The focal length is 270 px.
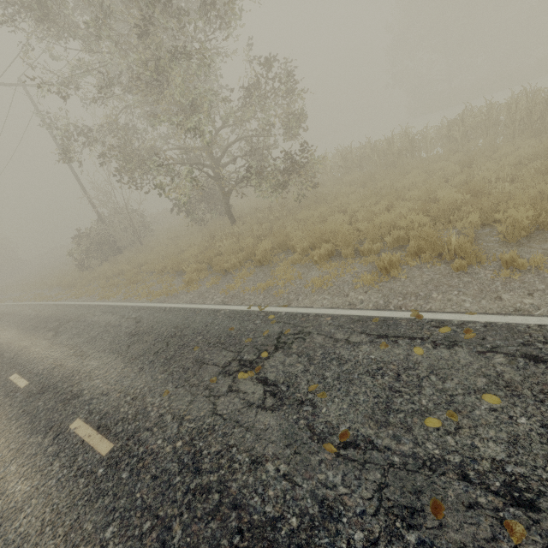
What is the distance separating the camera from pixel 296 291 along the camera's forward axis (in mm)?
6824

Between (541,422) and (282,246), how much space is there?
7.86 m

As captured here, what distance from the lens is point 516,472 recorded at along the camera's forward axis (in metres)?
2.29

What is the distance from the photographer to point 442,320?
4113 millimetres

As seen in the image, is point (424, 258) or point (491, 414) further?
point (424, 258)

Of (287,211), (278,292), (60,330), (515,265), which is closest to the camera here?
(515,265)

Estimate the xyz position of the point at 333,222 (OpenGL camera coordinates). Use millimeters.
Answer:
(2080, 1811, -9578)

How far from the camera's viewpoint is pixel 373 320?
15.2ft

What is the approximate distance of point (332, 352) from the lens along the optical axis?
14.1 ft

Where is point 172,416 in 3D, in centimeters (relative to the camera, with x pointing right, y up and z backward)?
(-157, -221, -425)

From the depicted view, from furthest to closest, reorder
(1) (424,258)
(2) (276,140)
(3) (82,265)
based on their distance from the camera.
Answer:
(3) (82,265) > (2) (276,140) > (1) (424,258)

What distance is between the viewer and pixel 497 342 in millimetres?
3447

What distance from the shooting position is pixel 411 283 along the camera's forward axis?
5.43m

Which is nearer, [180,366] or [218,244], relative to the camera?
[180,366]

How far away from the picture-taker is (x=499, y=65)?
3331 centimetres

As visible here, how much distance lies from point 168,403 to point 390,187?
1104 centimetres

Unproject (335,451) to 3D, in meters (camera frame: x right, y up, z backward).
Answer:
(0.65, -1.90, -2.92)

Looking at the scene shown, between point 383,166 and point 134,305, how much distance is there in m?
13.7

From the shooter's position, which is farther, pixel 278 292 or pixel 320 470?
pixel 278 292

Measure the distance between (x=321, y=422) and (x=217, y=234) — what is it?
12225 mm

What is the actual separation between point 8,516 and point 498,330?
279 inches

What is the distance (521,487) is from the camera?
219cm
